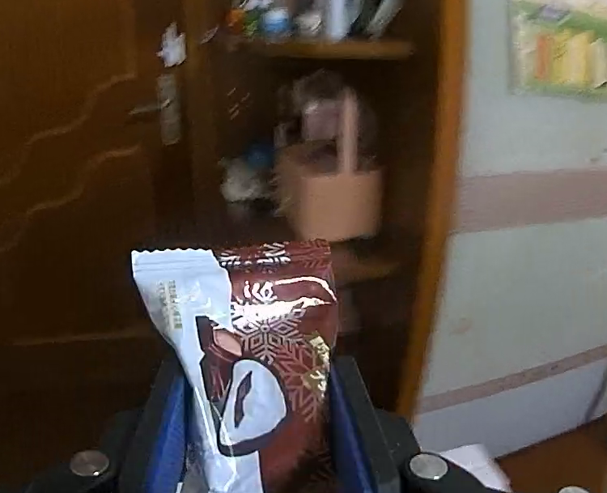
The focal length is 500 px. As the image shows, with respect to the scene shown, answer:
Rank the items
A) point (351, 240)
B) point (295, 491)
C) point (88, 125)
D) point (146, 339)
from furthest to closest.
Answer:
point (146, 339), point (88, 125), point (351, 240), point (295, 491)

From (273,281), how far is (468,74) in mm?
789

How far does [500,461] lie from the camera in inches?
53.52

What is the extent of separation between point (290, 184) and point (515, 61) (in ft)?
1.74

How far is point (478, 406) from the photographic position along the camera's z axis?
3.920ft

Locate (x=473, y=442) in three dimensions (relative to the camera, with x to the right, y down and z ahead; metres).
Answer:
(0.489, 0.544, 1.270)

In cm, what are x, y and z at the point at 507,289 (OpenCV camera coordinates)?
(45.0, 9.3, 103.1)

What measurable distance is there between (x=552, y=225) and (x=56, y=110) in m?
1.28

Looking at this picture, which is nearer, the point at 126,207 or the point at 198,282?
the point at 198,282

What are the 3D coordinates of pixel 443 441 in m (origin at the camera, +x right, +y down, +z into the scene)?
(0.380, 0.514, 1.221)

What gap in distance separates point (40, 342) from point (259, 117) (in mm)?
1029

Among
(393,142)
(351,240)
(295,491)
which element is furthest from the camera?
(351,240)

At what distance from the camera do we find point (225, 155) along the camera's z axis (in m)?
1.38

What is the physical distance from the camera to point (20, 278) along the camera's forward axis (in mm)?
1386

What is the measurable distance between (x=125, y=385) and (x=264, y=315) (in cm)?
167.1

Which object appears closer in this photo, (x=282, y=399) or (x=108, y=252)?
(x=282, y=399)

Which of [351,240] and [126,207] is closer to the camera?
[351,240]

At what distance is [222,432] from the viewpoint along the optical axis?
0.331 ft

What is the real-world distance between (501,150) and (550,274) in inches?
14.34

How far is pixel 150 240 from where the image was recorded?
1.45 m

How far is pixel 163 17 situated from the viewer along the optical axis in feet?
3.87

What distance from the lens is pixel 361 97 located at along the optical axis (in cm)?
95.3

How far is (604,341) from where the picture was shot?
4.113 ft
